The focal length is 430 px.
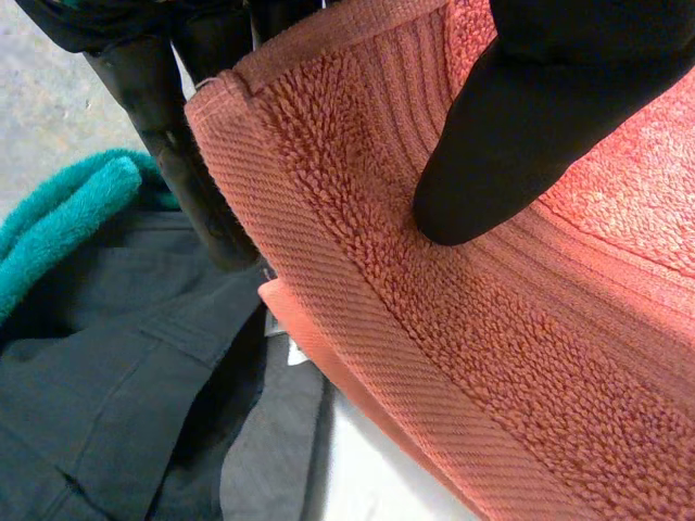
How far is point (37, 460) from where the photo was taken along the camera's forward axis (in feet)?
0.607

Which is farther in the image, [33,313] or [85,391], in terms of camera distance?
[33,313]

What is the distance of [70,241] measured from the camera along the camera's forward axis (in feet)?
0.799

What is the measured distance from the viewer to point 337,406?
8.20 inches

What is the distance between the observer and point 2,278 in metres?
0.222

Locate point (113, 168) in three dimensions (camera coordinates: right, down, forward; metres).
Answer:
(-0.150, -0.061, 0.270)

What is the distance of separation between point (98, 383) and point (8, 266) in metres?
0.089

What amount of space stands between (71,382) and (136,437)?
0.045m

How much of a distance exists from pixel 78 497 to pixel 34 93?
0.534m

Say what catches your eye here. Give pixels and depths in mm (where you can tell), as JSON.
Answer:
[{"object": "towel", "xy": [456, 359]}, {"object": "dark garment", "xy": [121, 392], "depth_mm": 196}]

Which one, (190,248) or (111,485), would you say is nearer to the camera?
(111,485)

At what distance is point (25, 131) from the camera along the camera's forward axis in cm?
52.5

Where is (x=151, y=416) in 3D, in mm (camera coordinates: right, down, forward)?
(-88, 68, 190)

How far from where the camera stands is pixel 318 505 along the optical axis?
179 millimetres

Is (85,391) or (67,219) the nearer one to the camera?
(85,391)

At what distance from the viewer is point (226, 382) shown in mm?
235

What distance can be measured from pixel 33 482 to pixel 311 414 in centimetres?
12.0

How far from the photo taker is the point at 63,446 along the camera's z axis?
0.185 m
